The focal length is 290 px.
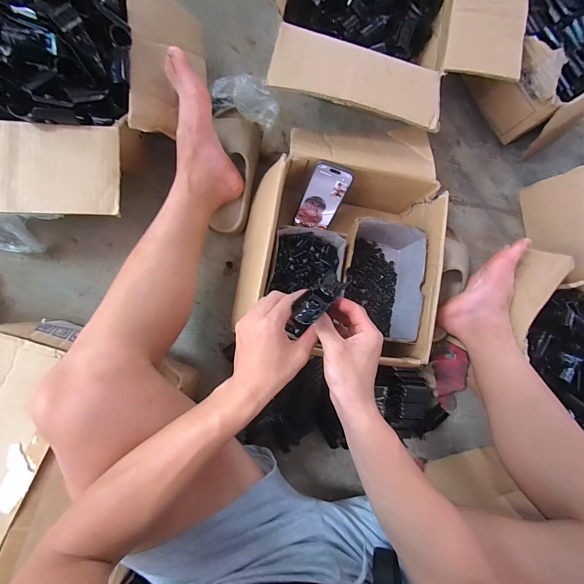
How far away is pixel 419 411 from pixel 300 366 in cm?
39.8

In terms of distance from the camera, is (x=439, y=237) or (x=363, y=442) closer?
(x=363, y=442)

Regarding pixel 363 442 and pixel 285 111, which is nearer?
pixel 363 442

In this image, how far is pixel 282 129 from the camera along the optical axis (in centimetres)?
61.2

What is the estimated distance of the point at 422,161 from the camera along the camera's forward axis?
0.523 m

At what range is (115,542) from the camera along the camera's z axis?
0.270 m

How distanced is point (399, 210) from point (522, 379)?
0.377m

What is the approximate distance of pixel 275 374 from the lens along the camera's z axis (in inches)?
12.79

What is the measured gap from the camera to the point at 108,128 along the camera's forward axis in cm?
43.8

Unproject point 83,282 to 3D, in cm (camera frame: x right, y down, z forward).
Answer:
(-39.3, -1.7, 54.5)

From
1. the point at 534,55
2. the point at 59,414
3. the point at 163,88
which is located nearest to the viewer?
the point at 59,414

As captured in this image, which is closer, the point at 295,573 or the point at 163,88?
the point at 295,573

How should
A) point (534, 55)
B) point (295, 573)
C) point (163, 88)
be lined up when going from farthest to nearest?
point (534, 55)
point (163, 88)
point (295, 573)

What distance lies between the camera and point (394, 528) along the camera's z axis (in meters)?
0.323

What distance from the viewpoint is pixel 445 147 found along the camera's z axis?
2.241ft

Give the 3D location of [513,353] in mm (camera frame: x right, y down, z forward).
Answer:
(381, 106, 497)

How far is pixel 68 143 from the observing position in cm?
42.6

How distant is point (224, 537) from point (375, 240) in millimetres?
559

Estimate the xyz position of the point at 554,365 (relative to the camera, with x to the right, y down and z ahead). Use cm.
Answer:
(48.5, 13.5, 53.3)

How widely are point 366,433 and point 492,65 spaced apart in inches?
26.85

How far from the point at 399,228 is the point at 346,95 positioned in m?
0.240

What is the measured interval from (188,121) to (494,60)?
57.0 centimetres

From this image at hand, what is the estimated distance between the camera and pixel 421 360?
478 millimetres
